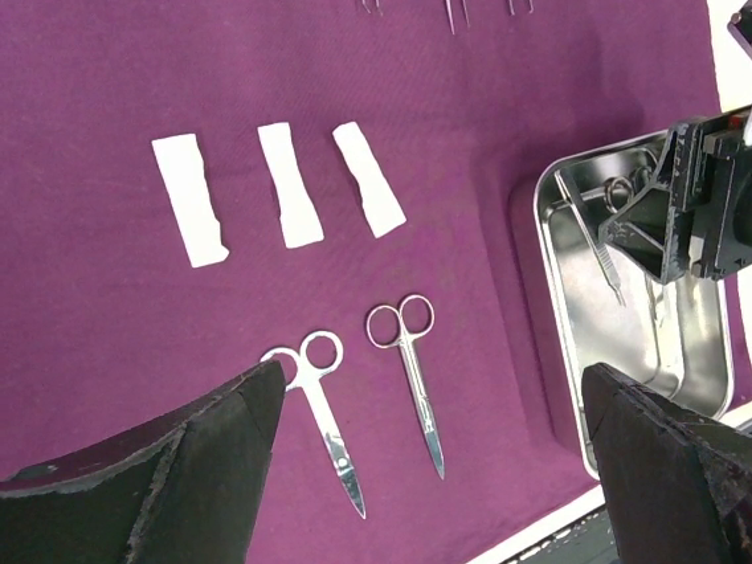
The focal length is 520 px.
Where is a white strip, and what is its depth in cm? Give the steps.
Position in the image: (178, 154)
Opposite edges: (172, 137), (214, 262)
Size in pixels = √((214 - 172)² + (262 - 137)²) = 132 px
True size ≈ 7.1 cm
Distance from the camera = focal length · true size / size in pixels = 520 · 7.1 / 132 = 28.0 cm
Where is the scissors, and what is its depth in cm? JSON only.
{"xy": [307, 376], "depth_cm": 32.8}
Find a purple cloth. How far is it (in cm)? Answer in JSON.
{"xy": [119, 332], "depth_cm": 28.3}
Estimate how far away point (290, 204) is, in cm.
30.7
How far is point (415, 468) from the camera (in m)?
0.369
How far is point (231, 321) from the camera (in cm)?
30.5
